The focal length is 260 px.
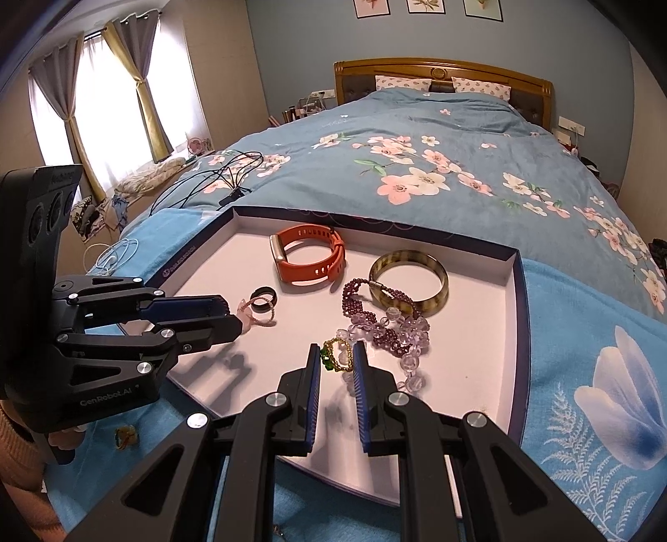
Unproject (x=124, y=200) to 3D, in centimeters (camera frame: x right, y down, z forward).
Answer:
(-165.2, -69.2, 141.3)

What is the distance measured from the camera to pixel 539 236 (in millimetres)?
323

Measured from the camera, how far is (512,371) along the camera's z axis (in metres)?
0.12

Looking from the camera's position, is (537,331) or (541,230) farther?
(541,230)

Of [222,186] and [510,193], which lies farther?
[222,186]

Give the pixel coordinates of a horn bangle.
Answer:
(410, 277)

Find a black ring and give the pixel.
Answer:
(263,297)

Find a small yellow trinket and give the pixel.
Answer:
[126, 435]

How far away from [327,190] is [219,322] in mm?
370

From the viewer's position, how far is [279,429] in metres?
0.07

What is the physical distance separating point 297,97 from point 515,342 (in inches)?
110.04

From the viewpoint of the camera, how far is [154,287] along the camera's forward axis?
203 millimetres

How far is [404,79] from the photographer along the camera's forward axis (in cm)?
136.8

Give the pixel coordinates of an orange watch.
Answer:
[309, 257]

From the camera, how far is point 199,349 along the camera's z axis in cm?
12.3

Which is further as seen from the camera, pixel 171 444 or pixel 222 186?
pixel 222 186

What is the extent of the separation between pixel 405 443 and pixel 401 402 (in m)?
0.02

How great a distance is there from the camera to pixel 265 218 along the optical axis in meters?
0.26

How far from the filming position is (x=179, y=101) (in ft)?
5.32

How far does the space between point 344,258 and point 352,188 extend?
26.6cm

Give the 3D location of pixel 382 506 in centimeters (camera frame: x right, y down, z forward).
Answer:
(2.4, 10.9, 9.3)
